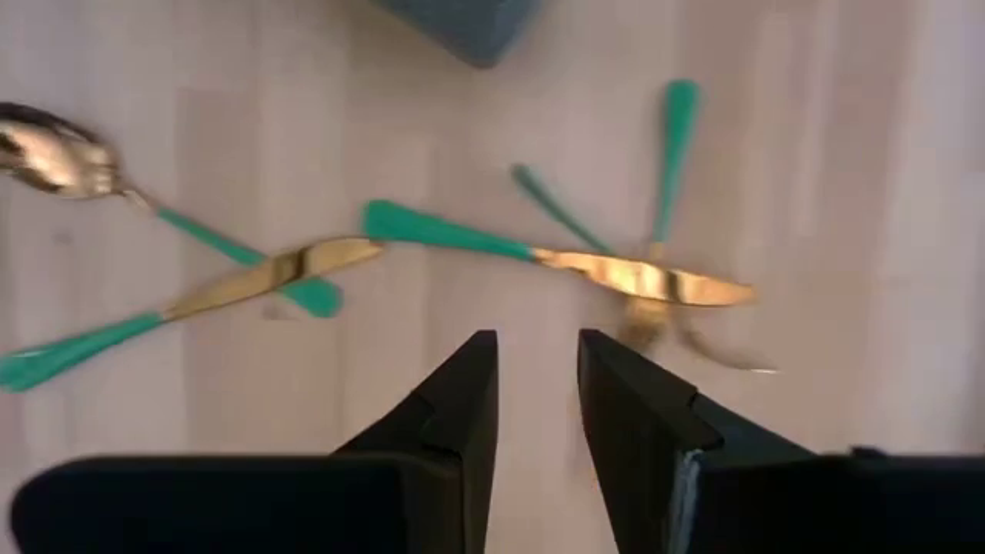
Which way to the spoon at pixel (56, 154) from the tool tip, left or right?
left
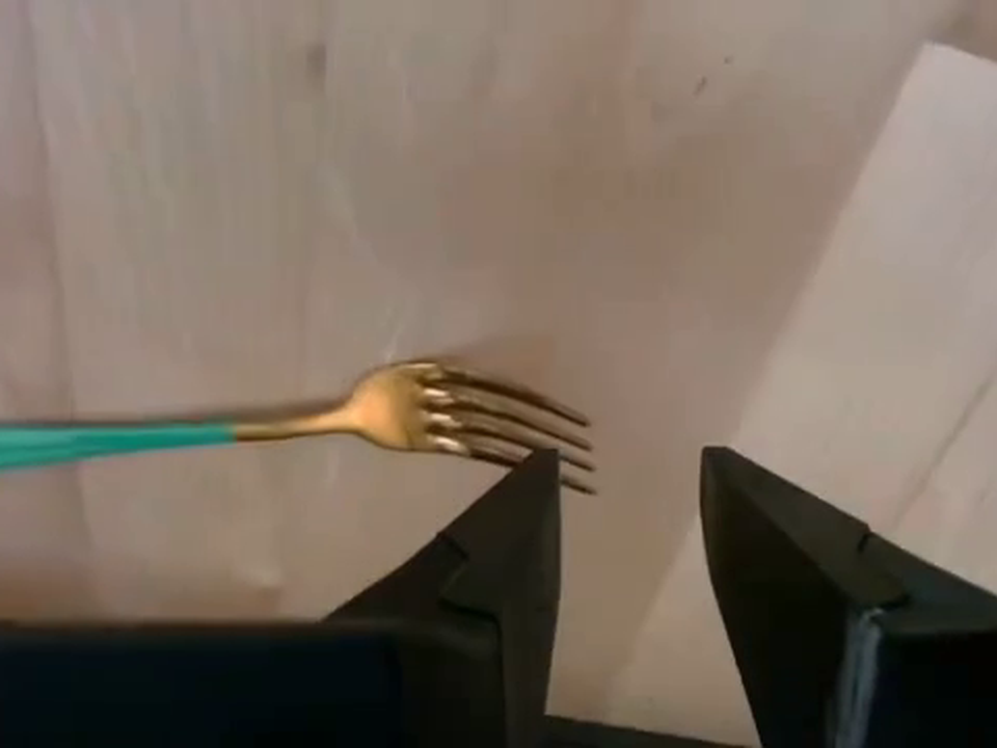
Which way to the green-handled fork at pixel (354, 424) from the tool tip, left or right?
left
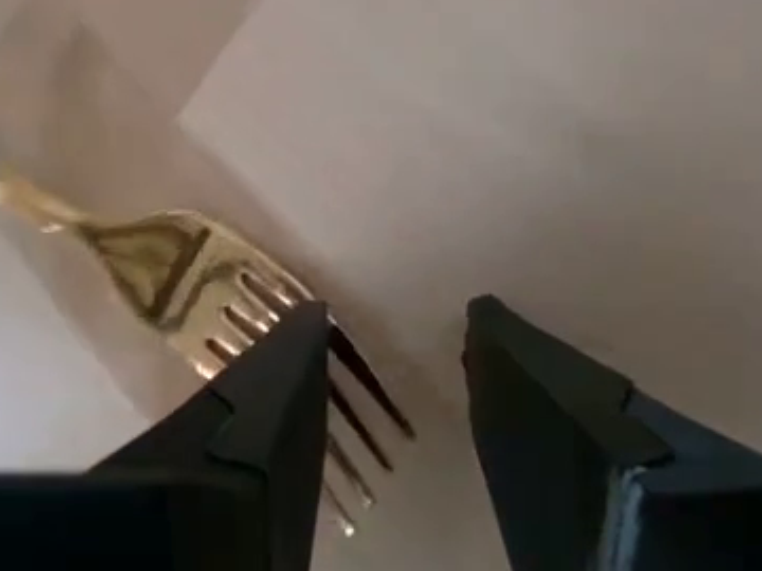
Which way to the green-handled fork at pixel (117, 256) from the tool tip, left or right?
left
